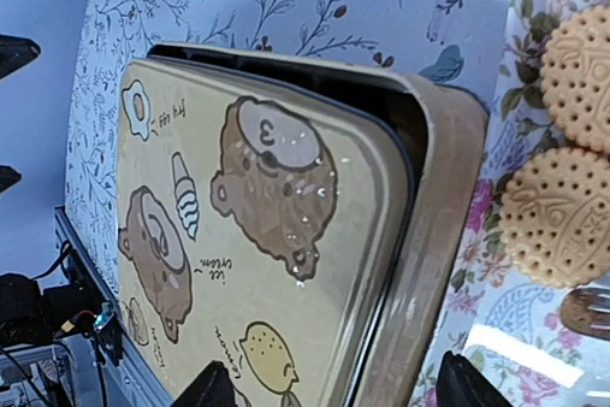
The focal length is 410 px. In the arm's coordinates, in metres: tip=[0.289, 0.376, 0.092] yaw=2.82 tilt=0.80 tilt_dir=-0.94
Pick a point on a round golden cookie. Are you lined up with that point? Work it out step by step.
Round golden cookie: pixel (609, 81)
Where the gripper would land, going straight down: (412, 331)
Error right in the image ≈ 0.059 m
Error up in the image ≈ 0.077 m
Image right, in the arm's axes = (cos(yaw), sin(yaw)) = (cos(2.82), sin(2.82)) = (-0.949, 0.316)
Image up, in the arm's axes = (-sin(yaw), cos(yaw)) = (-0.316, -0.949)
Move = error right * image right + error up * image up = 0.059 * (-0.949, 0.316) + 0.077 * (-0.316, -0.949) = (-0.080, -0.054) m
Target = tip + move = (0.289, 0.376) + (-0.080, -0.054) = (0.209, 0.322) m
Distance to move = sqrt((-0.080)^2 + (-0.054)^2) = 0.097 m
Lined up (within 0.02 m)? 0.097 >= 0.02, so no
